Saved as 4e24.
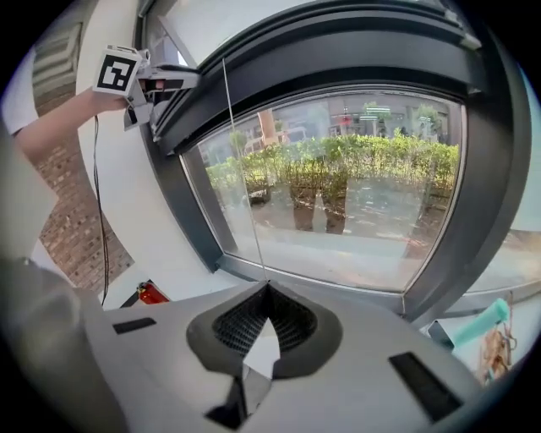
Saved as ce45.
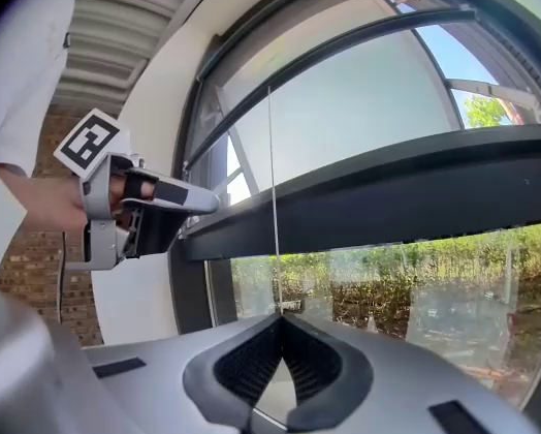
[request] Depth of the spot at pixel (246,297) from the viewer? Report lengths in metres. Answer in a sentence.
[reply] The spot at pixel (246,297) is at a depth of 0.524 metres.
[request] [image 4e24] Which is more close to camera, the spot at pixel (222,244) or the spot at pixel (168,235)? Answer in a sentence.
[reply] Looking at the spot at pixel (222,244) and the spot at pixel (168,235), the camera sits closer to the spot at pixel (168,235).
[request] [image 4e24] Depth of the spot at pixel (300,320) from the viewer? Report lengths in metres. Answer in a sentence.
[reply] The scene depth at the spot at pixel (300,320) is 0.067 metres.
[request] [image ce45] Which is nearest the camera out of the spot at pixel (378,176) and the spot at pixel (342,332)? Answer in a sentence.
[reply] Between the spot at pixel (378,176) and the spot at pixel (342,332), the lens is nearest to the spot at pixel (342,332).
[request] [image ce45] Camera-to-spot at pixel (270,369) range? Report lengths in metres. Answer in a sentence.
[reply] The spot at pixel (270,369) appears at a camera distance of 0.075 metres.
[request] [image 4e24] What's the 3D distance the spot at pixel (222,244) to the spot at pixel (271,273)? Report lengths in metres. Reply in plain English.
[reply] Straight-line distance, the spot at pixel (222,244) to the spot at pixel (271,273): 0.320 metres.
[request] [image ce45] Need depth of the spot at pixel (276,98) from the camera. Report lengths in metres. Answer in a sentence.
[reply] The scene depth at the spot at pixel (276,98) is 0.553 metres.
